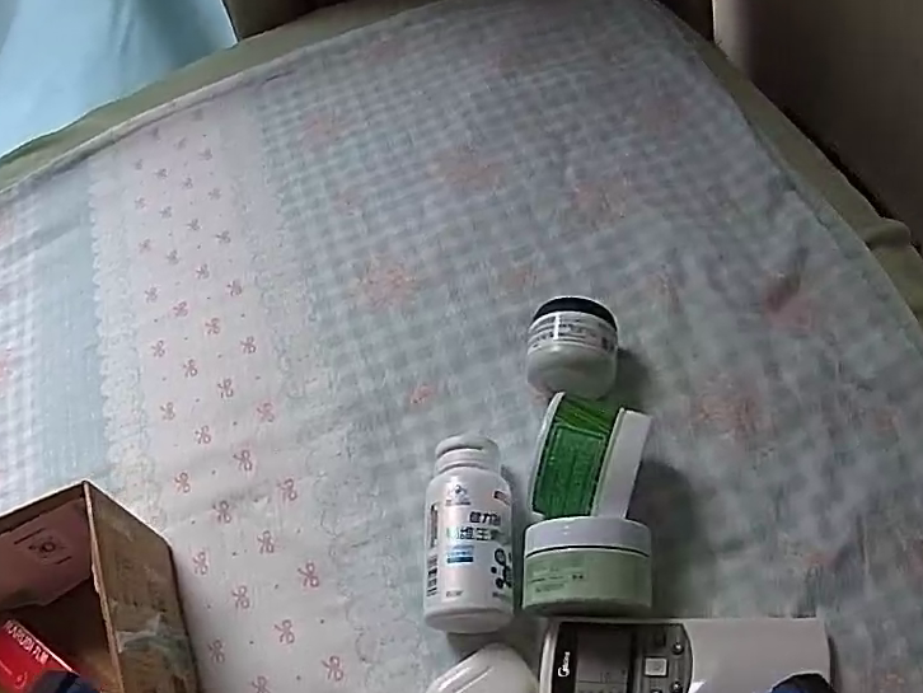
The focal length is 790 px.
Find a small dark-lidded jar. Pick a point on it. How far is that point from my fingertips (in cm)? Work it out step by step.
Where the fingertips would meet: pixel (437, 678), depth ≈ 12.9 cm
Small dark-lidded jar: pixel (574, 347), depth ≈ 44.9 cm
Ahead = object depth − fingertip depth = 44.9 − 12.9 = 32.0 cm
Right of the fingertips ≈ 8.2 cm
Down from the fingertips ≈ -10.2 cm
Total distance = √(ahead² + right² + down²) = √(32.0² + 8.2² + (-10.2)²) = 34.6 cm
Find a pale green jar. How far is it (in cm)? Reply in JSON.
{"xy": [589, 566], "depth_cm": 37.9}
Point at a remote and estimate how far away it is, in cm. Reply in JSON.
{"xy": [682, 668], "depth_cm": 38.7}
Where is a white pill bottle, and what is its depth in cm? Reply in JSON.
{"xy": [468, 538], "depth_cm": 42.1}
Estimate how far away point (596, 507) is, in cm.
40.2
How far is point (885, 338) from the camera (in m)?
0.44
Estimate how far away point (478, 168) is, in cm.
58.6
